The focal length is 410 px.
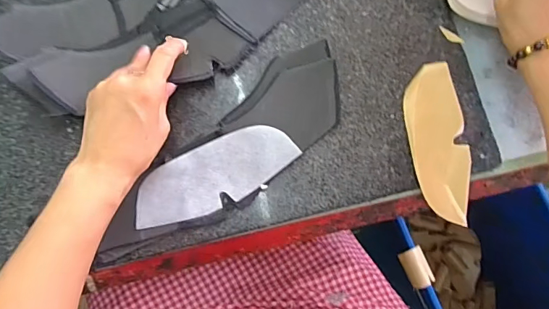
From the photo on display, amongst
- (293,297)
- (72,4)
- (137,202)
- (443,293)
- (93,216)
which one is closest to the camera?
(93,216)

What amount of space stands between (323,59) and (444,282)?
2.479 ft

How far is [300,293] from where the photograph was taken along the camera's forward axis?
0.495m

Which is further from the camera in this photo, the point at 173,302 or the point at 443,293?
the point at 443,293

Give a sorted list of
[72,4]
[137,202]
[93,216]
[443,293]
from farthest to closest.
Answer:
[443,293], [72,4], [137,202], [93,216]

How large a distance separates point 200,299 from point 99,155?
27.0 cm

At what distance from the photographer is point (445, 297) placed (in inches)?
38.06

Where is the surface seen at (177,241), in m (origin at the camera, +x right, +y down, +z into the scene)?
(-0.094, 0.084, 0.401)

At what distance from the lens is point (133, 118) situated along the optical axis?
0.336 meters

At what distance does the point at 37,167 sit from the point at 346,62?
0.332m

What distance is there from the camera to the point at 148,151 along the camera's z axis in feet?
1.162

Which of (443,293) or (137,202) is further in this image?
(443,293)

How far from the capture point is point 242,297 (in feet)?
1.696

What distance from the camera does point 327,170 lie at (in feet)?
1.367

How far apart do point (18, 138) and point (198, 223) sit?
0.203m

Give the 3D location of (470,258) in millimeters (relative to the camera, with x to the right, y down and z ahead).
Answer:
(452, 240, 956)

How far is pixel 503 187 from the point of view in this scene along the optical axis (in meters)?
0.466

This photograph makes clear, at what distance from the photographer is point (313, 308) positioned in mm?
483

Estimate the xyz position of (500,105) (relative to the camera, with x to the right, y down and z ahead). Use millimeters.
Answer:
(238, -51, 436)

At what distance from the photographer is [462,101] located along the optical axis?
0.434 meters

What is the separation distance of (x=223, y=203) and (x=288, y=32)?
194 mm

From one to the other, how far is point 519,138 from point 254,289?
34.8 cm

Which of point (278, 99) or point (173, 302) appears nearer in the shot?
point (278, 99)
